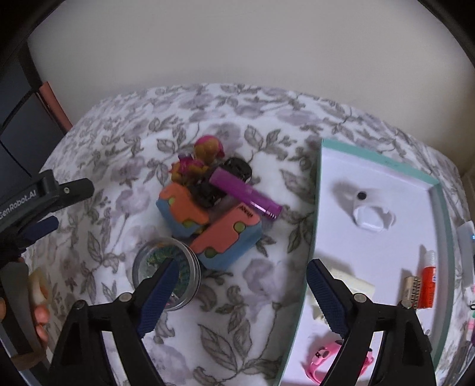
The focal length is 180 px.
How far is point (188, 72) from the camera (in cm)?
36.2
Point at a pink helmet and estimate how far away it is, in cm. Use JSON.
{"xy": [208, 137], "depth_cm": 21.4}
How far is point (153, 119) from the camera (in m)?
0.32
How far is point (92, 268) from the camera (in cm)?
18.2
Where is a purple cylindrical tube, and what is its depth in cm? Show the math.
Pixel: (244, 193)
Opposite edges: (212, 174), (279, 214)
Size in pixels = √((279 − 212)² + (214 − 174)²) = 78 px
Real size ≈ 8.0 cm
Depth = focal length × real size / size in pixels = 180 × 8.0 / 78 = 18.5 cm
